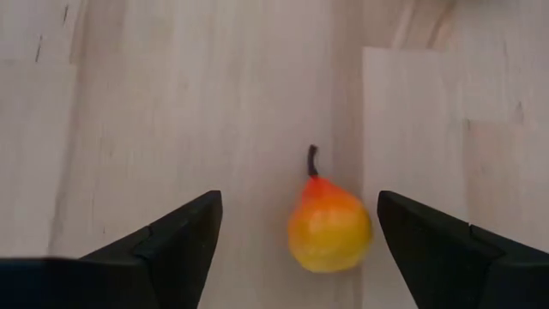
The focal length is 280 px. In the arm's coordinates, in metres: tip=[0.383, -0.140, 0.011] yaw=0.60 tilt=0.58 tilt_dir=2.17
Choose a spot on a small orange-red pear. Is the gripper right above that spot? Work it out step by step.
Small orange-red pear: at (328, 227)
Going straight down, the gripper lands at: (302, 205)
Offset right in the picture ≈ 0.008 m
Offset up in the picture ≈ -0.008 m
Picture right, in the arm's axes = (cos(yaw), sin(yaw)) = (cos(0.60), sin(0.60)) = (0.825, 0.565)
Picture up, in the arm's axes = (-sin(yaw), cos(yaw)) = (-0.565, 0.825)
Move = offset right × picture right + offset up × picture up = 0.008 × (0.825, 0.565) + (-0.008) × (-0.565, 0.825) = (0.011, -0.002) m
Target = tip + move = (0.383, -0.140) + (0.011, -0.002) = (0.394, -0.142) m
Length of the move = √(0.011² + (-0.002)²) = 0.011 m
Lined up (within 0.02 m)? 0.011 < 0.02, so yes
